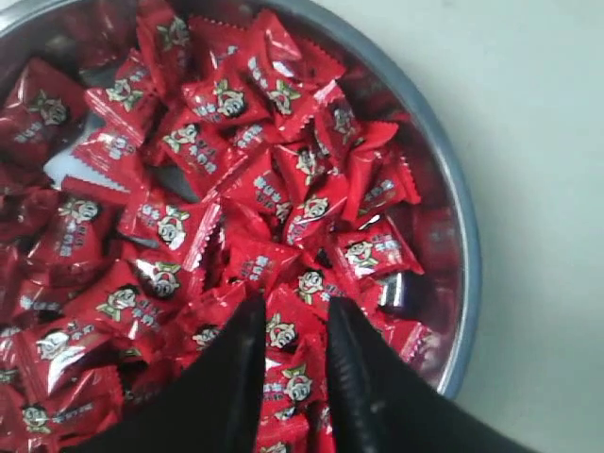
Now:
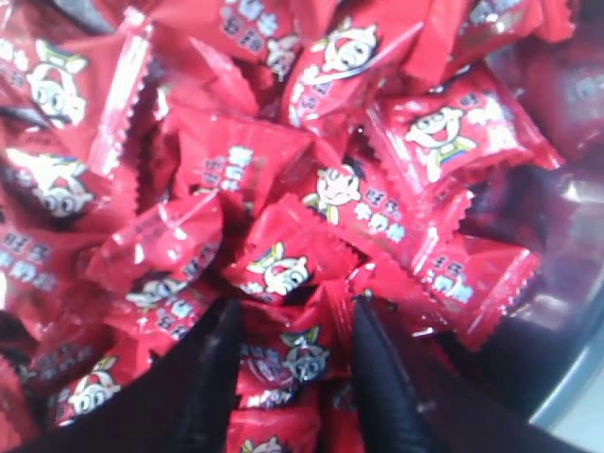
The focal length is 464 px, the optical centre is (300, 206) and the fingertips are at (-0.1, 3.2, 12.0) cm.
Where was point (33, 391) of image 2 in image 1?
[128, 412]
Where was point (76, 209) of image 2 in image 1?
[170, 292]
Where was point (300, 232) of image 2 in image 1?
[290, 307]
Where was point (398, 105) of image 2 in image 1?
[342, 237]
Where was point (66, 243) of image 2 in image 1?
[166, 308]
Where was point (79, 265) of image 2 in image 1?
[170, 321]
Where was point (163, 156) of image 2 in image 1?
[219, 262]
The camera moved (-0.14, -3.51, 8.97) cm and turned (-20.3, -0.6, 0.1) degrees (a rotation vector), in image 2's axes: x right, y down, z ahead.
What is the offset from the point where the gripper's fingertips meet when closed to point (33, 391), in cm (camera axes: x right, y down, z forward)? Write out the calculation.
Same point in image 1: (128, 412)
Lens distortion: small
Without the rotation = (128, 412) rotated by (20.3, 0.6, -0.1) degrees = (148, 235)
Shift in y = 235 - 391 = -156 px
Pixels from centre = 235 - 206 = 29 px
Depth = (focal length × move down - pixels from centre × move ahead) / shift = (464 × (-3.51) - 29 × 8.97) / (-156) = (-1628.64 - 260.13) / (-156) = -1888.77 / (-156) = 12.1 cm
Right of the camera = (x - centre x) × depth / focal length = (33 - 300) × 12.1 / 464 = -7.0 cm
Down from the camera = (y - centre y) × depth / focal length = (391 - 206) × 12.1 / 464 = 4.8 cm
Offset = (right, down, depth) - fingertips = (-7.0, 4.8, 12.1) - (-0.1, 3.2, 12.0) = (-6.9, 1.6, 0.1) cm
Would closing now pinch that exact spot? no
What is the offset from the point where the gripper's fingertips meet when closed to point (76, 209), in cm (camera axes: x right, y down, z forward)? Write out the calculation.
Same point in image 1: (170, 292)
Lens distortion: small
Without the rotation = (170, 292) rotated by (20.3, 0.6, -0.1) degrees = (176, 126)
Shift in x = 176 - 76 = 100 px
Pixels from centre = 176 - 300 = -124 px
Depth = (focal length × move right - pixels from centre × move ahead) / shift = (464 × (-0.14) - (-124) × 8.97) / 100 = (-64.96 - (-1112.28)) / 100 = 1047.32 / 100 = 10.5 cm
Right of the camera = (x - centre x) × depth / focal length = (76 - 300) × 10.5 / 464 = -5.1 cm
Down from the camera = (y - centre y) × depth / focal length = (209 - 206) × 10.5 / 464 = 0.1 cm
Offset = (right, down, depth) - fingertips = (-5.1, 0.1, 10.5) - (-0.1, 3.2, 12.0) = (-5.0, -3.1, -1.5) cm
Would closing now pinch that exact spot? no
